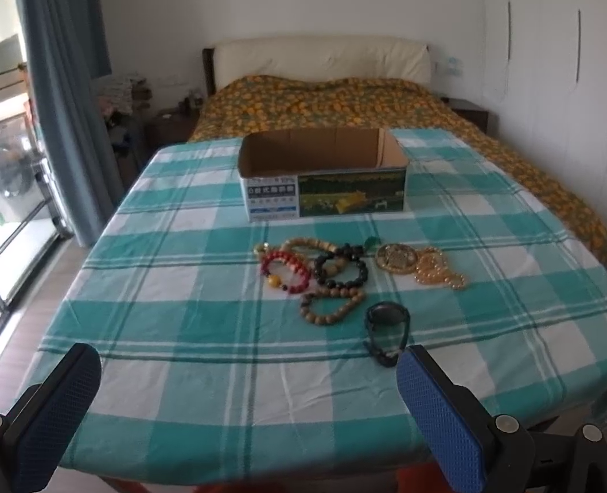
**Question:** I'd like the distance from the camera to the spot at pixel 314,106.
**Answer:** The camera is 2188 mm from the spot at pixel 314,106.

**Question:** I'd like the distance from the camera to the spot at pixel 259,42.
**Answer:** The camera is 2259 mm from the spot at pixel 259,42.

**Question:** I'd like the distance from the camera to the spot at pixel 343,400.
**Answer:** The camera is 319 mm from the spot at pixel 343,400.

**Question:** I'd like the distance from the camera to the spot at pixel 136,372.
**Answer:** The camera is 337 mm from the spot at pixel 136,372.

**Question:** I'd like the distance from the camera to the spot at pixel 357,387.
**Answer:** The camera is 331 mm from the spot at pixel 357,387.

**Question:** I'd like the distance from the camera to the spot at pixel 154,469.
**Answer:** The camera is 252 mm from the spot at pixel 154,469.

